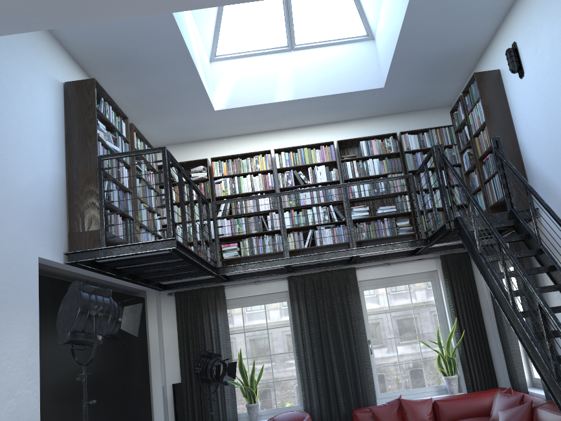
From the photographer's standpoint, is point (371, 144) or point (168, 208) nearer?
point (168, 208)

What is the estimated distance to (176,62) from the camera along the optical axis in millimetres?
6029

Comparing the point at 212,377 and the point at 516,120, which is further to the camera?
the point at 212,377

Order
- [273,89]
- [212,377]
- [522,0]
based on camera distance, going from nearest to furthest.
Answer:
[522,0] < [212,377] < [273,89]

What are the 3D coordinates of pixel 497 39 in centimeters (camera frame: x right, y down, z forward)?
(242, -190, 624)

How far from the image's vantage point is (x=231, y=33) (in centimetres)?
730

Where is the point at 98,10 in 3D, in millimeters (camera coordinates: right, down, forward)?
(-1217, -1334, 3774)

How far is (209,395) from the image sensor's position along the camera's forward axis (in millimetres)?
7041

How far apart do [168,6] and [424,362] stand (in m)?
5.85

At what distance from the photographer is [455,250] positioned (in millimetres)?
7874

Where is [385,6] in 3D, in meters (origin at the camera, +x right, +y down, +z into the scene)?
(1.22, -2.37, 6.52)

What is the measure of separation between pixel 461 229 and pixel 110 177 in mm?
3519

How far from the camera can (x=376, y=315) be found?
7.93m

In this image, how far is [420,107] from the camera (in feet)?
27.0

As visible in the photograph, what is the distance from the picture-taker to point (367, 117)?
8.36m

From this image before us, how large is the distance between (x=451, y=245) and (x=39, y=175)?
5396 millimetres

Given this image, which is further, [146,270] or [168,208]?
[146,270]

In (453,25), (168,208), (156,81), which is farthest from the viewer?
(156,81)

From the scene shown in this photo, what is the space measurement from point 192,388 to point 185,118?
11.5ft

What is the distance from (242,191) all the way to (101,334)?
4531 millimetres

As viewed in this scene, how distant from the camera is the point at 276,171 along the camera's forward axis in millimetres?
8278

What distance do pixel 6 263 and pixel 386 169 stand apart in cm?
524

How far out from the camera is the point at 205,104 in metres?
7.19
